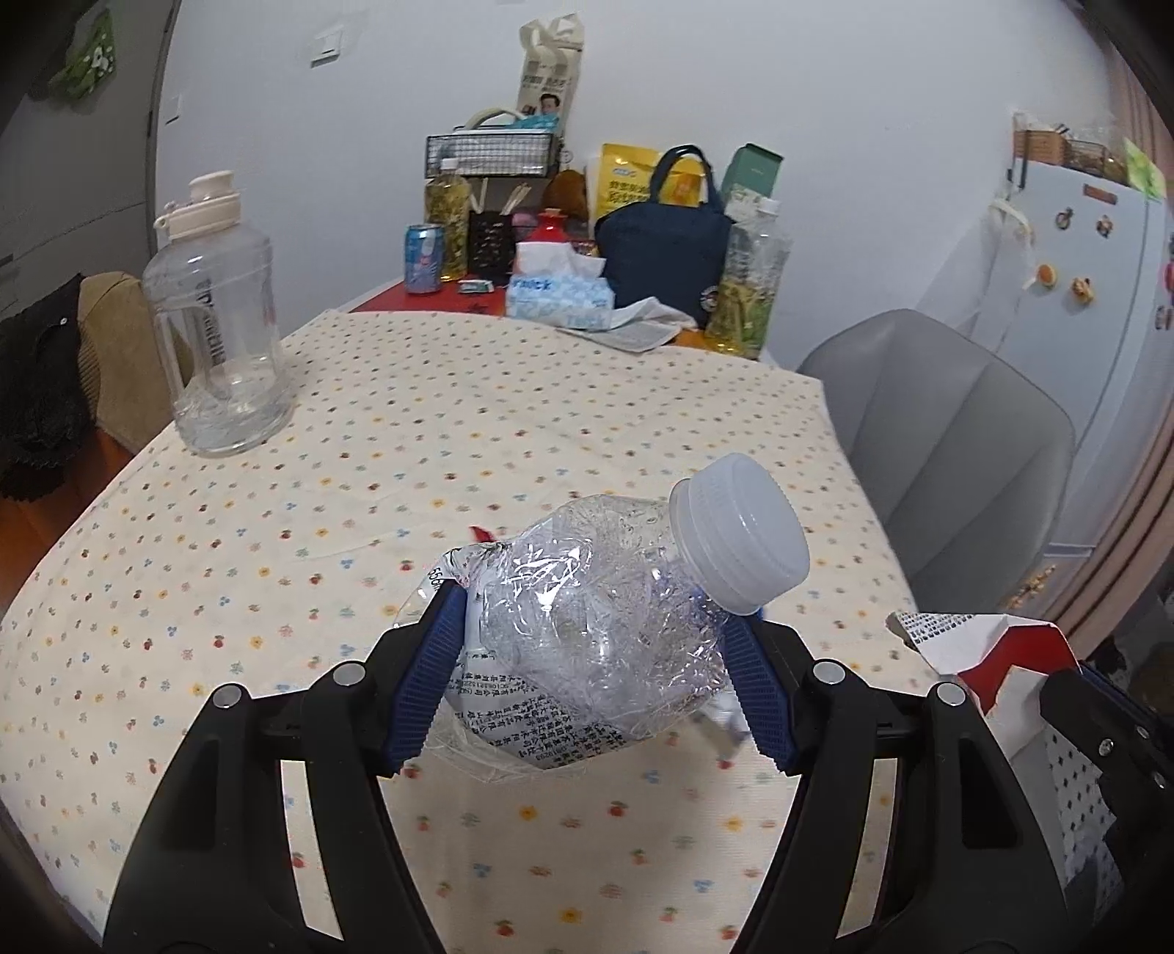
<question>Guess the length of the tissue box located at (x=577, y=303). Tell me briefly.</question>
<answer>About 0.138 m.</answer>
